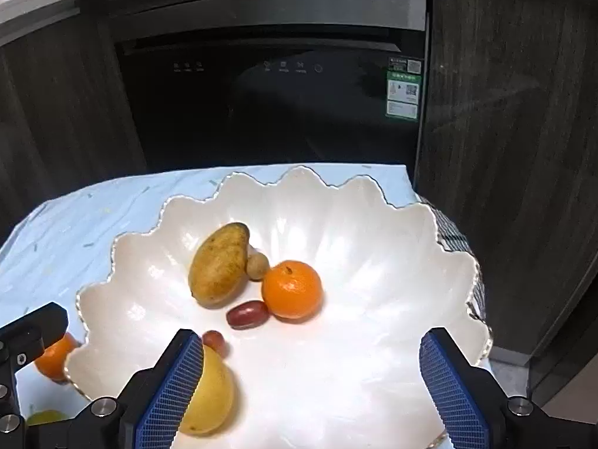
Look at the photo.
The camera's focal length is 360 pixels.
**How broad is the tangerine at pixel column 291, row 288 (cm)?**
around 4.6 cm

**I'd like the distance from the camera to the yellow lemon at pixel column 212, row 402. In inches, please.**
around 7.5 in

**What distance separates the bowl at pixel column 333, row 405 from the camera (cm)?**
around 22.3 cm

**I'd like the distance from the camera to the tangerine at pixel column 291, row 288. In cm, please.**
around 26.4 cm

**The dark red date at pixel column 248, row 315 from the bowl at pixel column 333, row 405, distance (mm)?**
around 95 mm

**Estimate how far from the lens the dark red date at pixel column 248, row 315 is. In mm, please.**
around 270 mm

